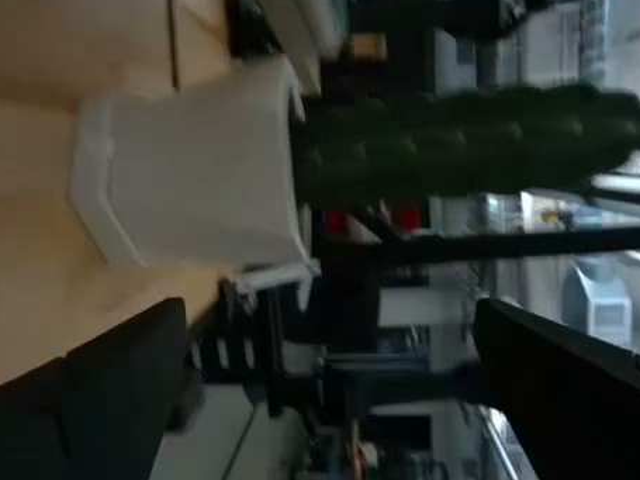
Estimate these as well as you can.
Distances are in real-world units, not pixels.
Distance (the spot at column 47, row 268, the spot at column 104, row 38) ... 187 millimeters
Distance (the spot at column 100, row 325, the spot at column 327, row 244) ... 468 millimeters
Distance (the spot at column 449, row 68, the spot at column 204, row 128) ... 4973 millimeters
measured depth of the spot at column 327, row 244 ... 751 millimeters
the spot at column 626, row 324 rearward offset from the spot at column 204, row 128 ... 3502 millimeters
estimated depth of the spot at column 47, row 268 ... 265 millimeters
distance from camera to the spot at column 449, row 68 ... 4745 millimeters
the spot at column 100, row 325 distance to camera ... 318 millimeters
